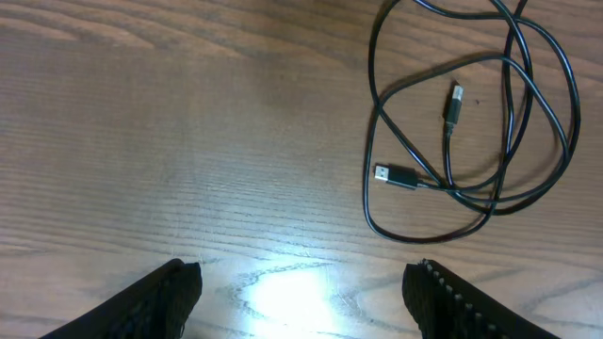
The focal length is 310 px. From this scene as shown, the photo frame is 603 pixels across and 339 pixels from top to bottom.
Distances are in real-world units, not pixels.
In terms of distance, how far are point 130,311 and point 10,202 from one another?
0.946 feet

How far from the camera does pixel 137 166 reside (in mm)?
264

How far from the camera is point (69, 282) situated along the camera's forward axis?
0.892ft

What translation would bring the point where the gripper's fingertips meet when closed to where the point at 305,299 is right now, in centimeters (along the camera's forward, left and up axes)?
(20.0, -0.3, -9.2)

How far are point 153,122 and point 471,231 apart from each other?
313 mm

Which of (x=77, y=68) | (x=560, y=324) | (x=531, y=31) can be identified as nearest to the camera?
(x=77, y=68)

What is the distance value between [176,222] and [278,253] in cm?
9.6

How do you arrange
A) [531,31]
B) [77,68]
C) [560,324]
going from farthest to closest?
[560,324], [531,31], [77,68]

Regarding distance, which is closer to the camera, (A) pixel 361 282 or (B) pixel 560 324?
(A) pixel 361 282

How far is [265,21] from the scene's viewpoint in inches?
10.12

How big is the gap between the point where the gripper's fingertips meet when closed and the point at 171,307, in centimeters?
3.7

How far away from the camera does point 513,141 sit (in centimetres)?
29.2

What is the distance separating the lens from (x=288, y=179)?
0.278m

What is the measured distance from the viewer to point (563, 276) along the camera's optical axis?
12.49 inches

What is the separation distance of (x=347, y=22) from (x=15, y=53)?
0.890 feet

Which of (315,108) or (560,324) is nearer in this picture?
(315,108)

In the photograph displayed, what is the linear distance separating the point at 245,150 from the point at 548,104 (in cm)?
28.9

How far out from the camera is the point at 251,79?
0.263m

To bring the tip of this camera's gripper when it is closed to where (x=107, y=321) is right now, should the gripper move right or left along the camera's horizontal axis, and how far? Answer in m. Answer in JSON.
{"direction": "left", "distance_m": 0.038}

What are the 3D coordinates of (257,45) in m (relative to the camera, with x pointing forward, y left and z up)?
(0.259, 0.039, 0.106)

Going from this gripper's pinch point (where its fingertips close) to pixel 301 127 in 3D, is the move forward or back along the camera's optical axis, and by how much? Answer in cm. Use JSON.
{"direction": "forward", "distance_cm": 17.7}

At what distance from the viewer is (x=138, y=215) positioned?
0.885ft

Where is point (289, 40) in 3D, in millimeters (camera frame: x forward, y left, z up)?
(261, 12, 110)

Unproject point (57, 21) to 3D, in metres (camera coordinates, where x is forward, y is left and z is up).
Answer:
(0.243, 0.197, 0.120)

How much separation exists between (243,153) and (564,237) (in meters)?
0.335

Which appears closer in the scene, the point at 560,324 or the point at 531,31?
the point at 531,31

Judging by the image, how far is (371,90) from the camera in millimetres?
272
